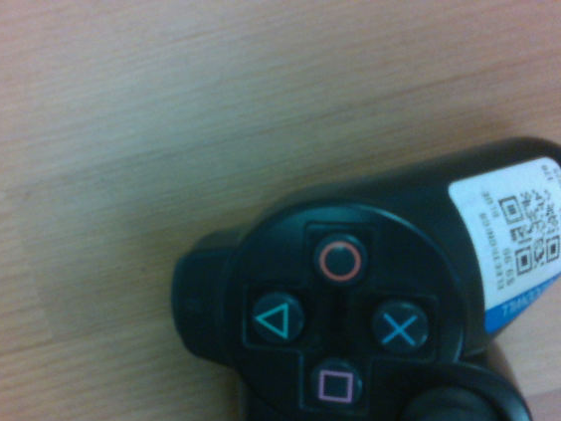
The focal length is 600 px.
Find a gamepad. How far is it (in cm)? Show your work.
Pixel: (356, 308)
Edge pixels: (173, 308), (524, 308)
Span in the image = 524 - 173 = 351 px
True span ≈ 6.9 cm
Distance from the camera = focal length · true span / span in the image = 600 · 6.9 / 351 = 11.8 cm
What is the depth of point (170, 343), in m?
0.155
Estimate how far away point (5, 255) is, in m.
0.149
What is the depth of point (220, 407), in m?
0.158
